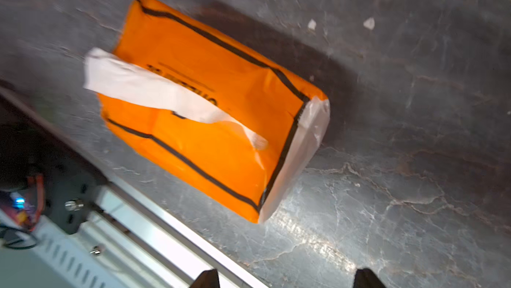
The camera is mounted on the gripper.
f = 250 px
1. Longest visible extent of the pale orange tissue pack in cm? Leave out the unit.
14.0
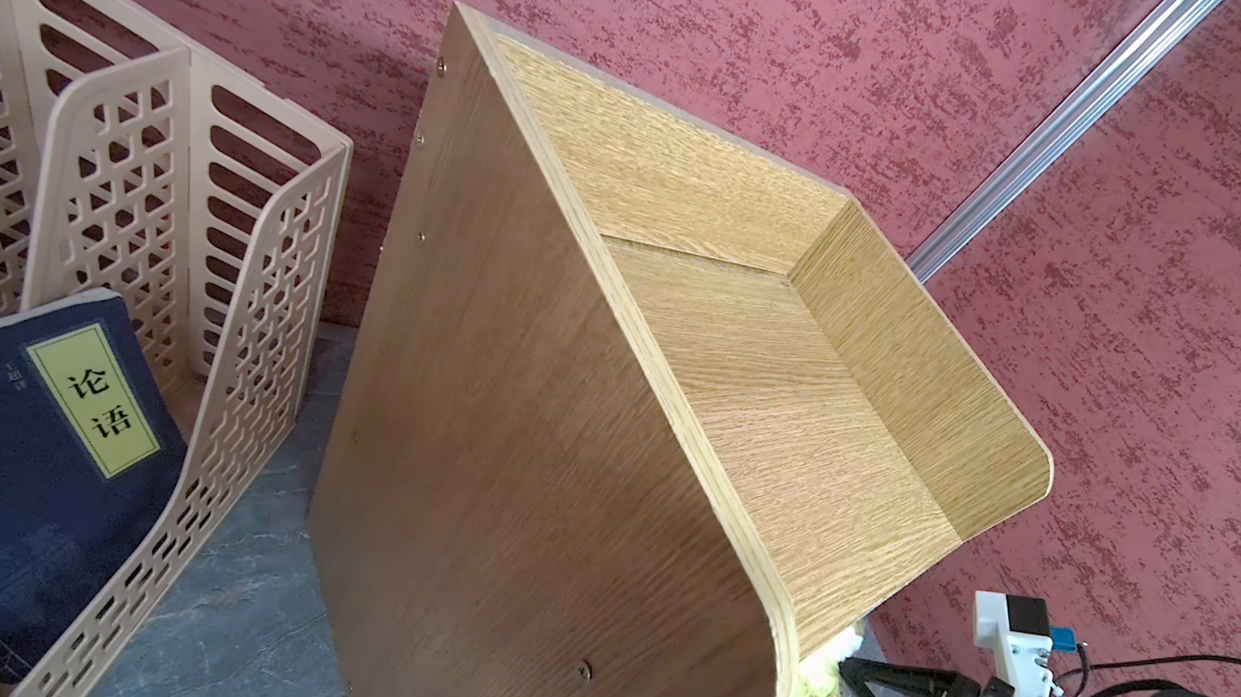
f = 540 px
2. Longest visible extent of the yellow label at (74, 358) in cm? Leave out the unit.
8.6
